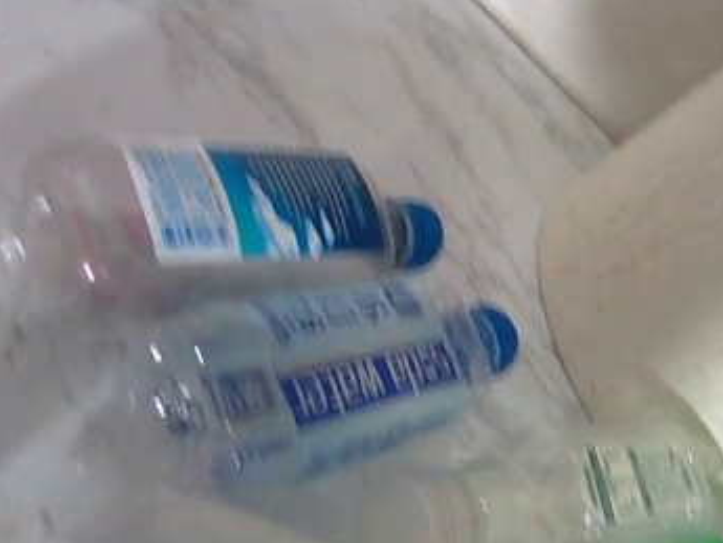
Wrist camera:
What's the z-distance of the point at column 149, row 112 from the camera? (Unit: millimeters) around 326 mm
What's the z-distance of the point at column 239, row 275 from the camera? (Unit: millimeters) around 251 mm
What's the z-distance of the point at column 436, row 271 from the camera? (Unit: millimeters) around 396 mm
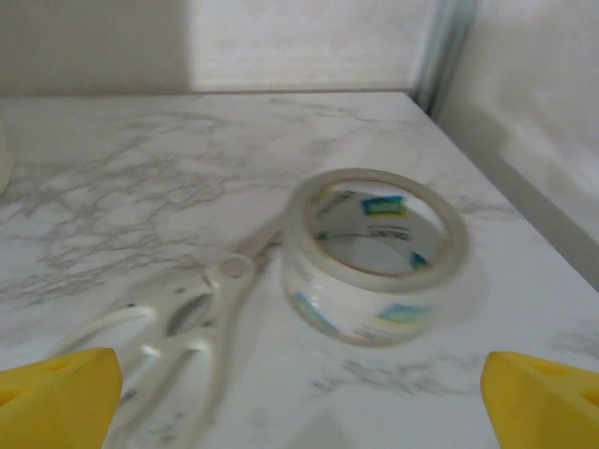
What's the z-distance of the point at column 356, row 117 from the camera? (Unit: millimeters) around 401 mm
What's the z-distance of the point at column 251, row 270 from the camera? (Unit: millimeters) around 223 mm
What's the z-distance of the point at column 438, row 113 from the camera? (Unit: millimeters) around 474 mm
